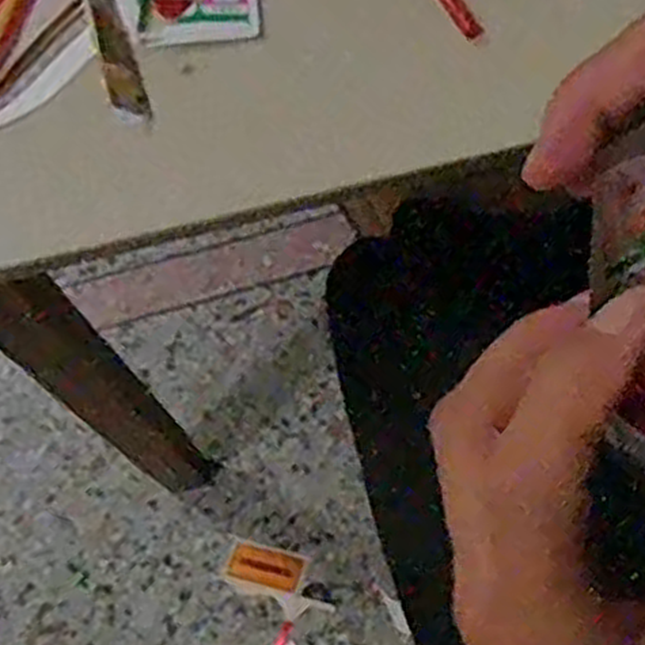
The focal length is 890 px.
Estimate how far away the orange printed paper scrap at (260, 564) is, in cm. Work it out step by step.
Edge pixels: (226, 559), (305, 578)
True size ≈ 8.9 cm
Apparent size = √((305 - 226)² + (578 - 559)²) = 81 px
Distance from the camera = focal length · true size / apparent size = 890 · 8.9 / 81 = 97.8 cm
